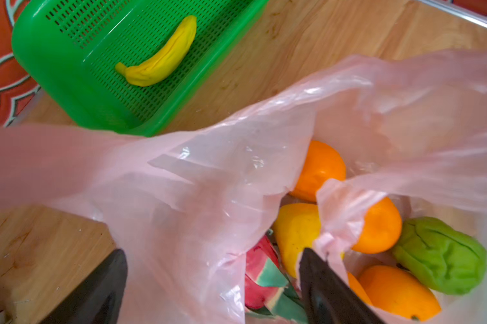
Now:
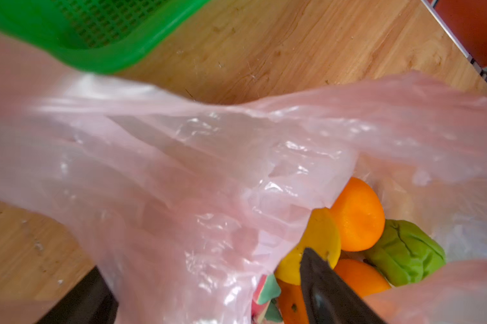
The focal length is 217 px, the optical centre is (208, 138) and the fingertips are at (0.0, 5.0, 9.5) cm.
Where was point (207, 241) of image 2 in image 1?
[201, 235]
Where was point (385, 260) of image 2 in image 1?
[404, 257]
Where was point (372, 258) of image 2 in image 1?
[396, 258]
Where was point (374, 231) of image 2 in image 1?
[388, 230]
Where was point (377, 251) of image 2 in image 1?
[396, 249]
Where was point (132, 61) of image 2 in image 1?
[163, 123]
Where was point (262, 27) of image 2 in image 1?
[259, 76]
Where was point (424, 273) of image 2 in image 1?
[448, 266]
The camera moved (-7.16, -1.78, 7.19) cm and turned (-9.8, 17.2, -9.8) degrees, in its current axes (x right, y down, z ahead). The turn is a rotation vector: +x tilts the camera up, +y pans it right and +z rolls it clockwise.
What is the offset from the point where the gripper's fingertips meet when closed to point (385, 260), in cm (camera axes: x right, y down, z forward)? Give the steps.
Same point in image 1: (404, 257)
Lens distortion: small
With the camera's turn undone = (404, 257) rotated by (9.8, -17.2, 9.8) degrees = (286, 216)
Parallax in x = 286 − 385 = -99 px
Pixels from centre = 286 − 208 = 78 px
Depth = (focal length × move right − pixels from centre × move ahead) ÷ parallax = (217 × (-7.16) − 78 × 7.19) ÷ (-99) = (-1553.72 − 560.82) ÷ (-99) = -2114.54 ÷ (-99) = 21.4 cm
Right of the camera ≈ 17.5 cm
Down from the camera ≈ 11.4 cm
Offset = (right, down, depth) − fingertips = (17.5, 11.4, 21.4) − (0.0, 5.0, 9.5) = (17.5, 6.4, 11.9) cm
Between the fingers? no
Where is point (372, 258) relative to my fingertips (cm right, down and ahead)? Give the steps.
Same point in image 1: (396, 258)
Lens distortion: small
With the camera's turn undone = (396, 258) rotated by (9.8, -17.2, 9.8) degrees = (281, 217)
Parallax in x = 281 − 372 = -91 px
Pixels from centre = 281 − 208 = 73 px
Depth = (focal length × move right − pixels from centre × move ahead) ÷ parallax = (217 × (-7.16) − 73 × 7.19) ÷ (-91) = (-1553.72 − 524.87) ÷ (-91) = -2078.59 ÷ (-91) = 22.8 cm
Right of the camera ≈ 17.3 cm
Down from the camera ≈ 11.9 cm
Offset = (right, down, depth) − fingertips = (17.3, 11.9, 22.8) − (0.0, 5.0, 9.5) = (17.3, 6.9, 13.3) cm
Between the fingers? no
